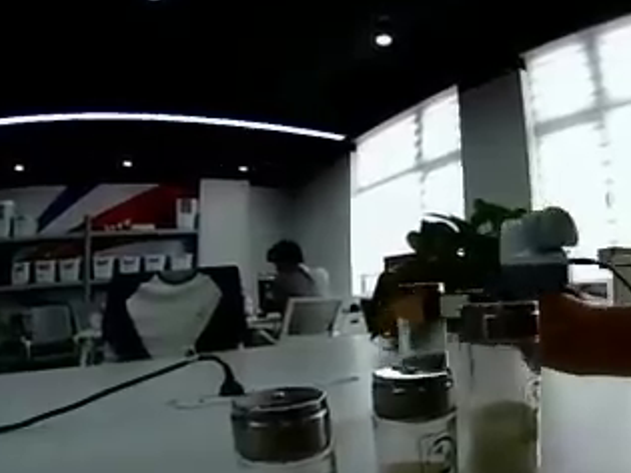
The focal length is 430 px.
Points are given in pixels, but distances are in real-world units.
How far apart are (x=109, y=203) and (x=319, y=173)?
106.39 inches

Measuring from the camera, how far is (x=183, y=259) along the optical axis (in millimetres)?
4959

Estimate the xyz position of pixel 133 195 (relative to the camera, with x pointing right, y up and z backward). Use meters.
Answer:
(-2.343, 0.608, -5.030)

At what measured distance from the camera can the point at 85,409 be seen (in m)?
0.505

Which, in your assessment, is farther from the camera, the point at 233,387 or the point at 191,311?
the point at 191,311

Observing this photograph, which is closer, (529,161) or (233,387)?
(233,387)

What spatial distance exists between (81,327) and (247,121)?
2818 millimetres

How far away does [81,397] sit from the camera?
585mm

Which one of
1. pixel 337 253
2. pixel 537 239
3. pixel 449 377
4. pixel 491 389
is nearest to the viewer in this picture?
pixel 449 377

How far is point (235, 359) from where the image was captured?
977 millimetres

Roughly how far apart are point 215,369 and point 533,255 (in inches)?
26.55

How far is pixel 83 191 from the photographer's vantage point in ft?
15.671

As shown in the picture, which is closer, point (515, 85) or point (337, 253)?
point (515, 85)

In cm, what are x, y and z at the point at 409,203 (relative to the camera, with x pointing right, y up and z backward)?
(84.3, 31.0, -378.2)

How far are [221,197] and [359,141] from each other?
6.428ft

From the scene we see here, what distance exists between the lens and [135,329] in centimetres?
117.1

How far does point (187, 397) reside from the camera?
56.3 centimetres

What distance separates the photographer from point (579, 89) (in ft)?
7.460

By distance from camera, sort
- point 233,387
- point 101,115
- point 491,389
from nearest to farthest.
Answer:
point 491,389 → point 233,387 → point 101,115

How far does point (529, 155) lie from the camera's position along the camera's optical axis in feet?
8.399

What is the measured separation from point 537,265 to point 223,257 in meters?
5.062

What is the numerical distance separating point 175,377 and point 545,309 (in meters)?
0.670

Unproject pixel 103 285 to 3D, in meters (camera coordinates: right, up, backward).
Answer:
(-2.485, -0.417, -4.424)
